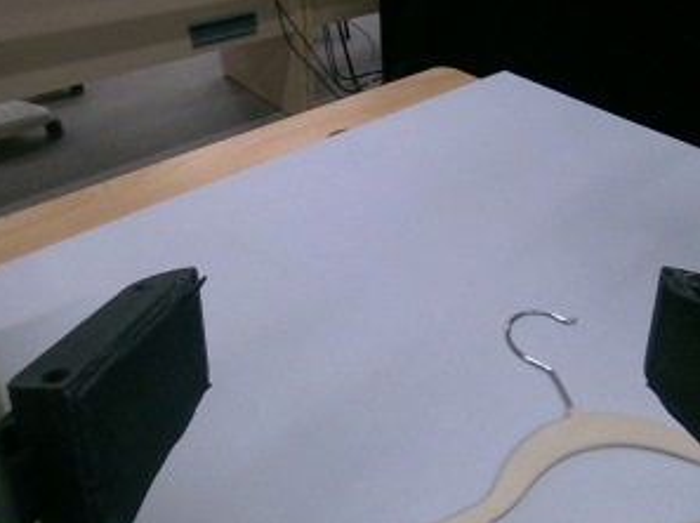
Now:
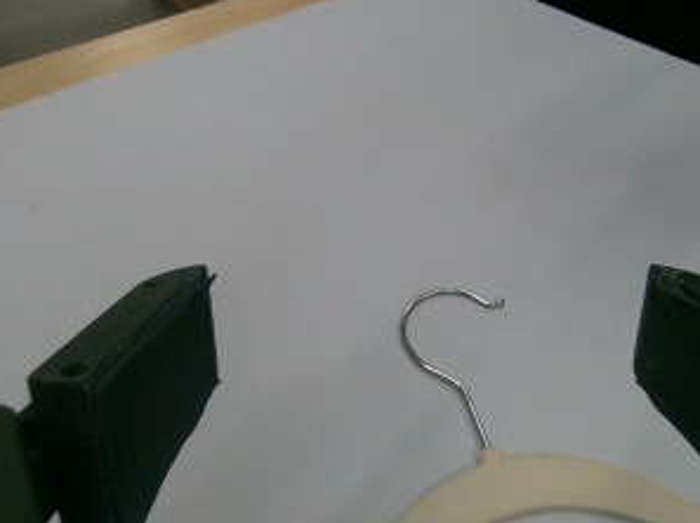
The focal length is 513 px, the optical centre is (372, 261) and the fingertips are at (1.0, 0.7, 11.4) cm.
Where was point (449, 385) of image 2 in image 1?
[542, 370]
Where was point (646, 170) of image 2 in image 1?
[673, 231]
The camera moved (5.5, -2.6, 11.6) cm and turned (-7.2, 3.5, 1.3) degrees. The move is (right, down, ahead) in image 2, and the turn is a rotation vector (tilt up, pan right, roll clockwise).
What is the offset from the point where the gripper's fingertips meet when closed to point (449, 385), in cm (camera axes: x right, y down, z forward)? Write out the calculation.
Match in image 1: (542, 370)
Lens distortion: small
Corrected for the turn = (542, 370) rotated by (7.2, -3.5, -1.3) degrees = (507, 299)
Disparity in y = 299 - 385 = -86 px
Pixels from centre = 299 - 261 = 38 px
Depth = (focal length * move down - pixels from centre * move ahead) / disparity = (513 * (-2.6) - 38 * 11.6) / (-86) = (-1333.8 - 440.8) / (-86) = -1774.6 / (-86) = 20.6 cm
Right of the camera = (x - centre x) * depth / focal length = (449 - 372) * 20.6 / 513 = 3.1 cm
Down from the camera = (y - centre y) * depth / focal length = (385 - 261) * 20.6 / 513 = 5.0 cm
From the fingertips = (right, down, depth) - fingertips = (3.1, 5.0, 20.6) - (1.0, 0.7, 11.4) = (2.1, 4.3, 9.2) cm
Between the fingers? no
